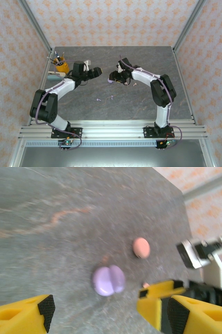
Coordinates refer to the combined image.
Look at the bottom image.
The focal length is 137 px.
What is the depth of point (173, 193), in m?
0.603
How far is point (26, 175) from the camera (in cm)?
19.8
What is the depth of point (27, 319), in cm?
6.5
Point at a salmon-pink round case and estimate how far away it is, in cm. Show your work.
Location: (141, 247)
Endpoints: (141, 237), (141, 258)
Apparent span = 258 - 237 = 21 px
True span ~ 5.0 cm
Depth = focal length * true span / apparent span = 137 * 5.0 / 21 = 32.6 cm
